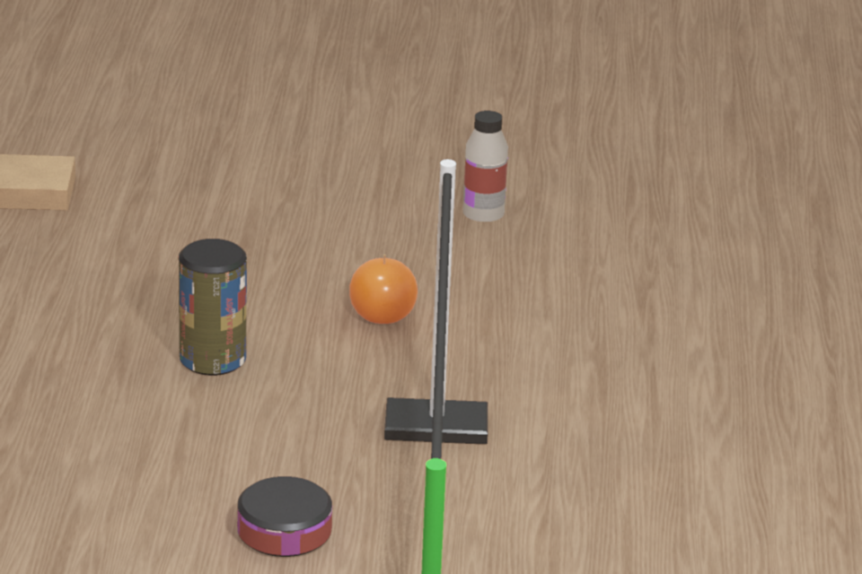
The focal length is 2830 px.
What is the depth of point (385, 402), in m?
2.744
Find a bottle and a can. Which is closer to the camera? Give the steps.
Bottle: pixel (486, 169), depth: about 303.8 cm
Can: pixel (285, 516), depth: about 250.8 cm
Depths: 250.8 < 303.8
Closer to the camera: can
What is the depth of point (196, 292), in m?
2.727
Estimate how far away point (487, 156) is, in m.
3.031
